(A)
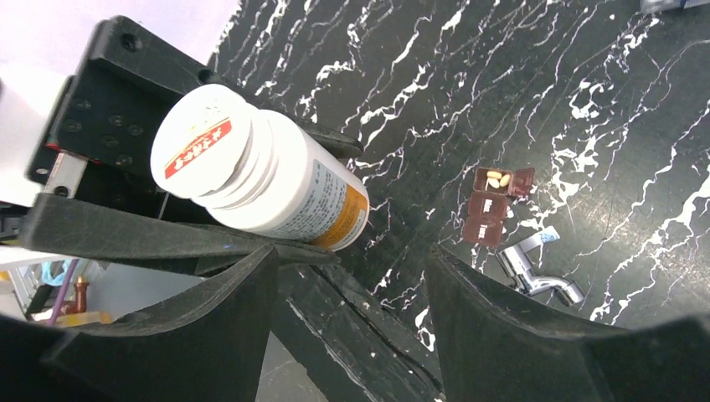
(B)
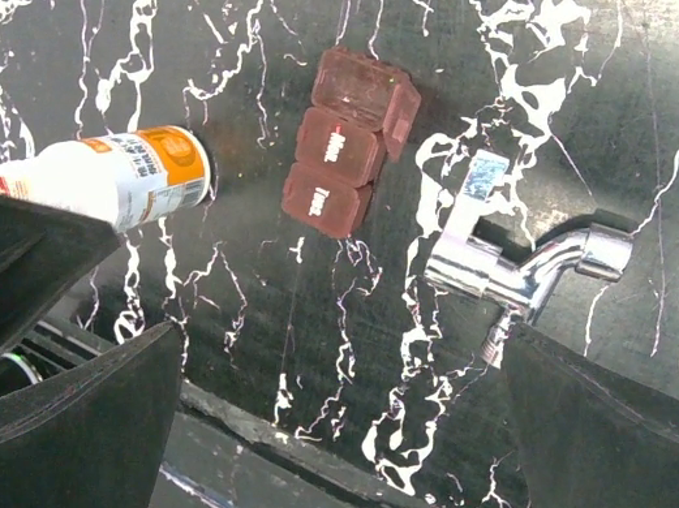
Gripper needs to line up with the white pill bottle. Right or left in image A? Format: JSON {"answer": "left"}
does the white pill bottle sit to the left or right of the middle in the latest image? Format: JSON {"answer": "left"}
